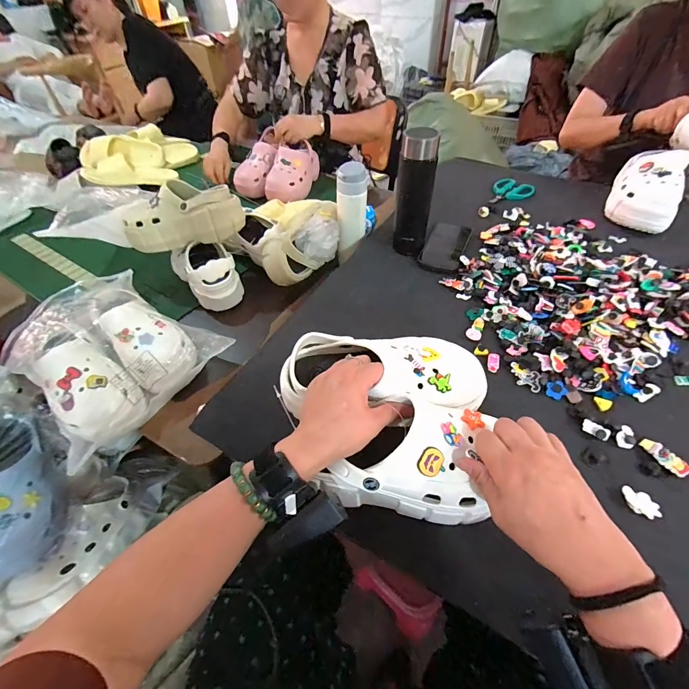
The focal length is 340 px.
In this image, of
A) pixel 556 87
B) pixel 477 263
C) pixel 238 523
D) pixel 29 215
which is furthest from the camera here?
pixel 556 87

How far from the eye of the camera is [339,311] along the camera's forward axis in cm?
58.4

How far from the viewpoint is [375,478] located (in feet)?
1.063

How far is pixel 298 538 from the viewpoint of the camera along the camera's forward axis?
28.9 centimetres

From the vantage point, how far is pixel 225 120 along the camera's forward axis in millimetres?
1162

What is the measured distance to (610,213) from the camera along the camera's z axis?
28.06 inches

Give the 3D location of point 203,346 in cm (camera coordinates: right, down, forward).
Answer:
(-25.1, 0.5, 61.1)

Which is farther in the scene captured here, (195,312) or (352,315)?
(195,312)

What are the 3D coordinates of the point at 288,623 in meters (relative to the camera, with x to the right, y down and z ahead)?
(-0.072, 0.364, 0.430)

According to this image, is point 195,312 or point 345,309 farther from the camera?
point 195,312

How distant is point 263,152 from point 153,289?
1.804ft

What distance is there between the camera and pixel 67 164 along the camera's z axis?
111.1cm

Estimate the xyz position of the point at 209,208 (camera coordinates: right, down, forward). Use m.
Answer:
(-0.265, -0.267, 0.686)

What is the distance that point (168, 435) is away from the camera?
1.853 feet

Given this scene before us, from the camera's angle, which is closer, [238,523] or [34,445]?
[238,523]

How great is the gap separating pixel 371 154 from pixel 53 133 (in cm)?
118.9

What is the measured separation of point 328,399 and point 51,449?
627 millimetres

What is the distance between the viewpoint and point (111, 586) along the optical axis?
256 millimetres

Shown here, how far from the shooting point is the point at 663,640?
0.658 feet

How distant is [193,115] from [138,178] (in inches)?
29.30

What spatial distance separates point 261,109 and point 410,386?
49.79 inches

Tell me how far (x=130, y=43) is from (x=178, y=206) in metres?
1.287

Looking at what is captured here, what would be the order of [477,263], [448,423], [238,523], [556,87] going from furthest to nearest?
[556,87]
[477,263]
[448,423]
[238,523]
